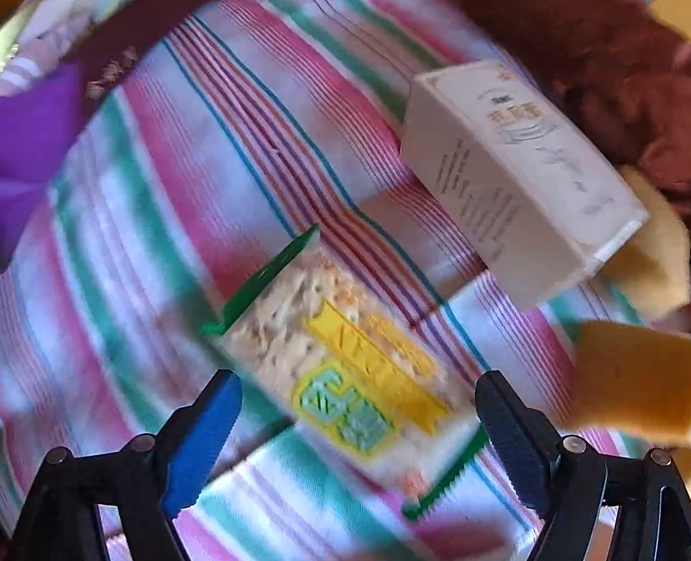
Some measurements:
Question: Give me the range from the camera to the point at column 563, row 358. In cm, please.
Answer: 13.5 centimeters

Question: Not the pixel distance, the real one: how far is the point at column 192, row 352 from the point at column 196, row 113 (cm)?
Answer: 11.9 centimeters

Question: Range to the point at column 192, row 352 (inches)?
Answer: 4.9 inches

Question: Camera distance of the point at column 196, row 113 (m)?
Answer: 0.149 meters

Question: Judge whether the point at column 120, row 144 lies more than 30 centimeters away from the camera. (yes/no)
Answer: No

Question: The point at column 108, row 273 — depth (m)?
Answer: 0.128 meters

